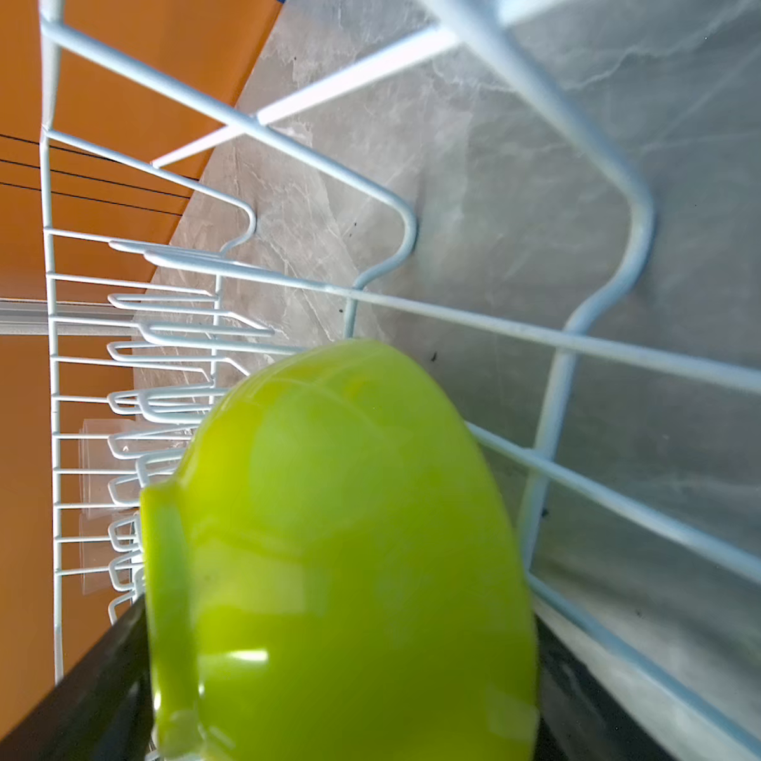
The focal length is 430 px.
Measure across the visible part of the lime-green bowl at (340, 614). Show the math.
Physical size ≈ 6.4 cm
Opposite edges: (145, 557), (514, 549)
Apparent size = √((514 − 145)² + (557 − 549)²) = 369 px
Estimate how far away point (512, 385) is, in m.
0.125
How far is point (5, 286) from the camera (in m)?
0.628
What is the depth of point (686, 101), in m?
0.089
